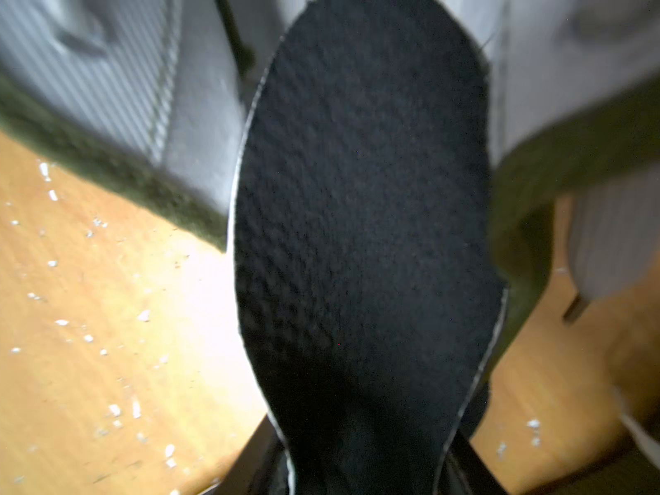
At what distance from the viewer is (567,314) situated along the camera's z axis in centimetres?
15.9

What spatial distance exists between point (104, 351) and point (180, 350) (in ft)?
0.16

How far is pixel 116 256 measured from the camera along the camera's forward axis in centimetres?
18.4

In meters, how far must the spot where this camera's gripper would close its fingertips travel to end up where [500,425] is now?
0.13

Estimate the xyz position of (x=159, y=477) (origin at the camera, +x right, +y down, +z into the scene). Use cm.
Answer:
(-11.0, 13.9, 18.8)

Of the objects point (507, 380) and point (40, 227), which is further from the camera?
point (40, 227)

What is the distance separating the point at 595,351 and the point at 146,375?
0.921 feet

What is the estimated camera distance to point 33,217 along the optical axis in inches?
7.39

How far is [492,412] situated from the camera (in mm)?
166

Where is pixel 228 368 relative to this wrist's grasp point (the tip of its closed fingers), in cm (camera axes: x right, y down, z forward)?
(-7.0, 2.1, 8.5)

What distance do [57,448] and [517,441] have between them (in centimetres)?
29.6

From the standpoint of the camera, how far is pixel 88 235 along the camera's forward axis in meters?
0.18

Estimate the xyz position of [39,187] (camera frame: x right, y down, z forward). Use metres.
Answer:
(-0.182, -0.035, 0.186)

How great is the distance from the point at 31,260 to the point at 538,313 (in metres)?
0.32

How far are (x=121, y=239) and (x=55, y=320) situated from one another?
0.07 metres

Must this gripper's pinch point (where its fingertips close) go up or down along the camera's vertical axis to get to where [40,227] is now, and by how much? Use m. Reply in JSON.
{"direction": "up", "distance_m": 0.062}

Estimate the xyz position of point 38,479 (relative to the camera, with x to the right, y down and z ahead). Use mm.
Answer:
(-191, 143, 197)

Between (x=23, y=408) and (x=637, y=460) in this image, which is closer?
(x=637, y=460)

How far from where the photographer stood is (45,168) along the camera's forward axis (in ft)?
0.61

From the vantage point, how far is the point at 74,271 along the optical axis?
18.7 cm

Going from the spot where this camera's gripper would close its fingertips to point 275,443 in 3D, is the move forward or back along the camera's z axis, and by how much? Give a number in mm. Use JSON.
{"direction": "back", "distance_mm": 21}

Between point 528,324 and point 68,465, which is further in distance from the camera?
point 68,465

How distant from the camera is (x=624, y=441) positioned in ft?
0.53

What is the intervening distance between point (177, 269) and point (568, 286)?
0.24 metres

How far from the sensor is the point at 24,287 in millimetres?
191
